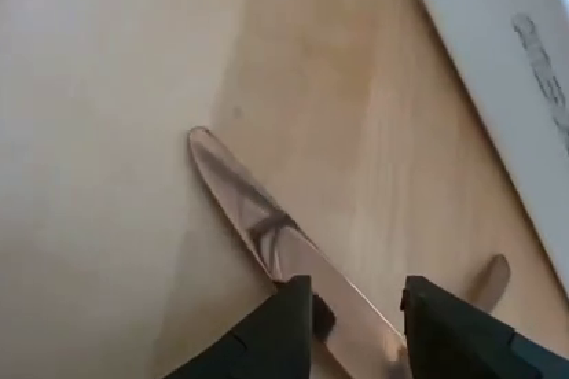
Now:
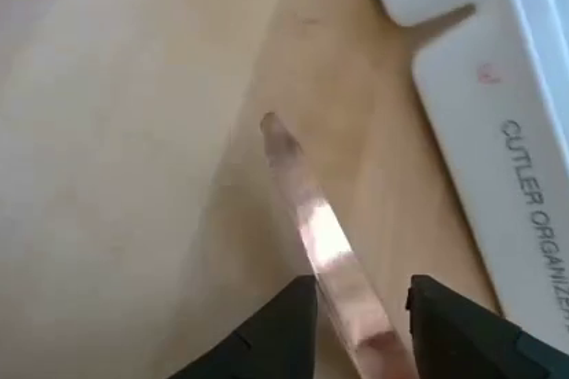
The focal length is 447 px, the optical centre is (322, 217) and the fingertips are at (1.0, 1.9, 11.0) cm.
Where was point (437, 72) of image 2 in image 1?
out of view
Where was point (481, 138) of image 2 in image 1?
[495, 41]
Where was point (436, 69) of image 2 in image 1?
out of view
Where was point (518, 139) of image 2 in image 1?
[534, 35]
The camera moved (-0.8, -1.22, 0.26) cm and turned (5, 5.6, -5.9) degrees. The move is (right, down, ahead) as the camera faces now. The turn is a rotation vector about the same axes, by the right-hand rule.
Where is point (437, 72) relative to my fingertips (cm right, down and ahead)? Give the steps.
Match in image 1: out of view, so can't triangulate
Depth by eye ≈ 16.1 cm
Right of the camera = (x − centre x) × depth / focal length = (437 − 322) × 16.1 / 447 = 4.1 cm
Down from the camera = (y − centre y) × depth / focal length = (72 − 217) × 16.1 / 447 = -5.2 cm
Offset = (right, down, depth) − fingertips = (4.1, -5.2, 16.1) − (1.0, 1.9, 11.0) = (3.1, -7.1, 5.1) cm
Would the fingertips close on that exact spot? no
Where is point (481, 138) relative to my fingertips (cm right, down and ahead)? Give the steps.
Match in image 1: (495, 41)
Lens distortion: small
With the camera's turn undone = (495, 41) rotated by (-5, -5.6, 5.9) degrees = (457, 105)
Shift in y = 105 − 138 = -33 px
Pixels from centre = 105 − 217 = -112 px
Depth = (focal length × move down − pixels from centre × move ahead) / shift = (447 × (-1.22) − (-112) × 0.26) / (-33) = (-545.34 − (-29.12)) / (-33) = -516.22 / (-33) = 15.6 cm
Right of the camera = (x − centre x) × depth / focal length = (481 − 322) × 15.6 / 447 = 5.5 cm
Down from the camera = (y − centre y) × depth / focal length = (138 − 217) × 15.6 / 447 = -2.8 cm
Offset = (right, down, depth) − fingertips = (5.5, -2.8, 15.6) − (1.0, 1.9, 11.0) = (4.5, -4.7, 4.6) cm
Would the fingertips close on that exact spot? no
